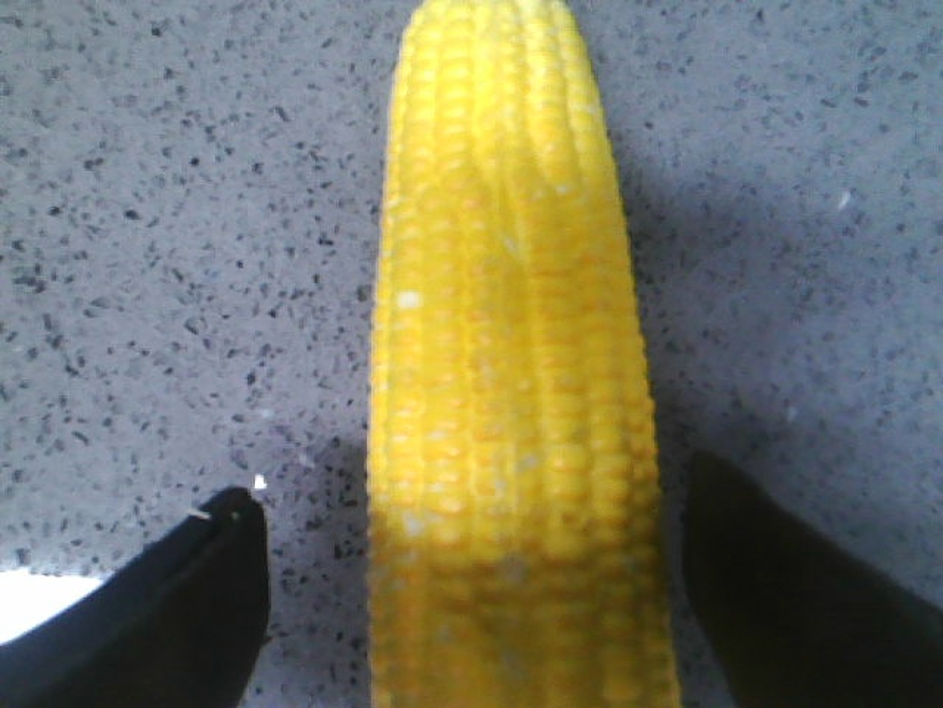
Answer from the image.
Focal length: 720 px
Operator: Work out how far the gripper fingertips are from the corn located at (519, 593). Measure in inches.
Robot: About 0.5in.
